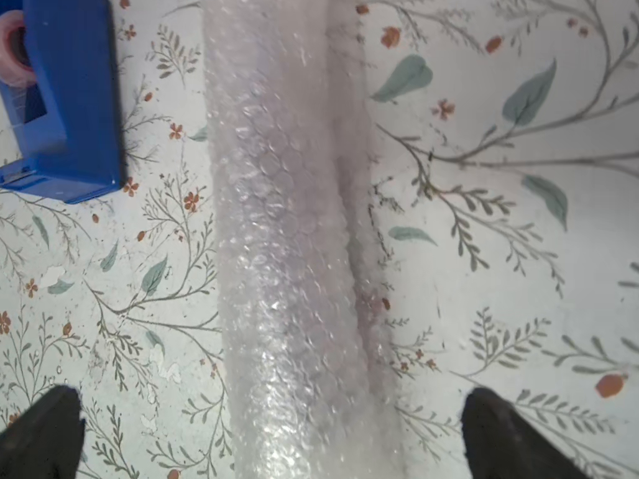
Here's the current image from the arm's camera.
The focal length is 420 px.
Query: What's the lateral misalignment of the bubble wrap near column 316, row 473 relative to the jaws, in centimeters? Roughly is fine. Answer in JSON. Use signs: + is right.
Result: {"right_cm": 2}
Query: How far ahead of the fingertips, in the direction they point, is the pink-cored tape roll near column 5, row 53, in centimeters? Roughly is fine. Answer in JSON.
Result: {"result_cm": 22}
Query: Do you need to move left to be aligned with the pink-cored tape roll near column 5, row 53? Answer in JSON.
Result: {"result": true}
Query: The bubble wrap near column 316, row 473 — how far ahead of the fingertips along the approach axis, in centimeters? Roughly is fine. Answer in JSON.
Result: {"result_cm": 5}
